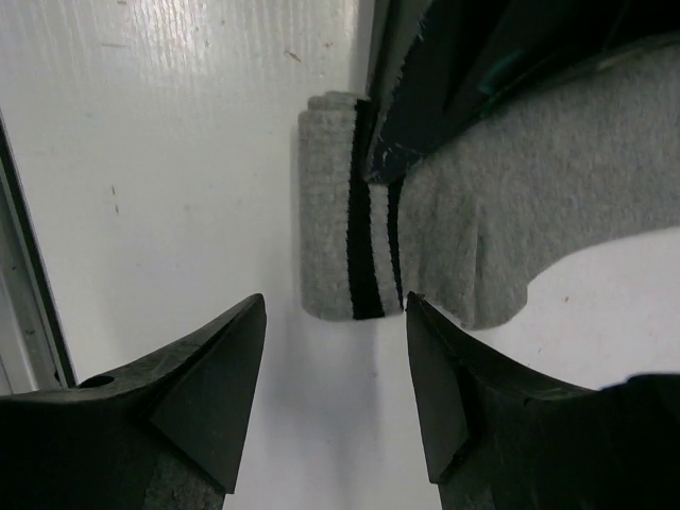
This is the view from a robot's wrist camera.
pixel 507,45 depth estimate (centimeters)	12.8
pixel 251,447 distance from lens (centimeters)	21.0
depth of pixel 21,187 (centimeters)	16.3
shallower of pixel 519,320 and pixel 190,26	pixel 190,26
